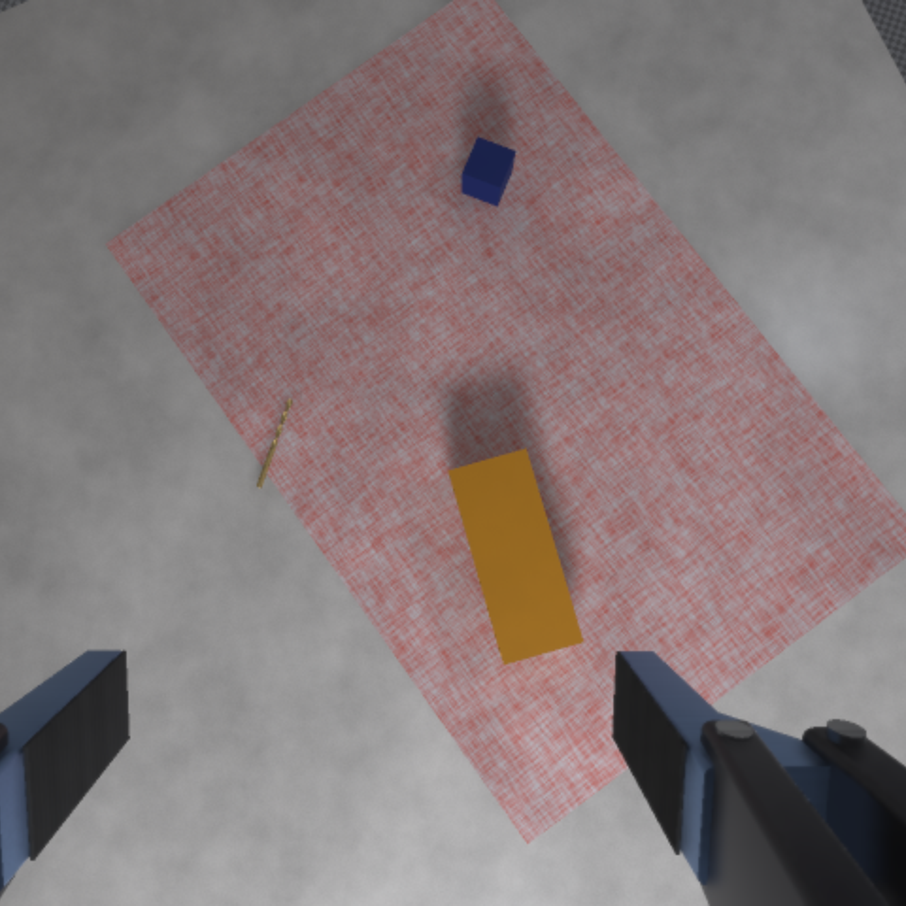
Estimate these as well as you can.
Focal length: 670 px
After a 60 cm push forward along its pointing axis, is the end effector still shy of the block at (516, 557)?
No
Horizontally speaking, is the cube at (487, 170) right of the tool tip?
Yes
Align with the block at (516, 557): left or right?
right
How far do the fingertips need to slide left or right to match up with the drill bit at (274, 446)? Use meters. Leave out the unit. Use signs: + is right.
-0.076
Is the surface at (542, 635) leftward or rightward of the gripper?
right
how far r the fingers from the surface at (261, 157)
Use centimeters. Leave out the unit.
38.7
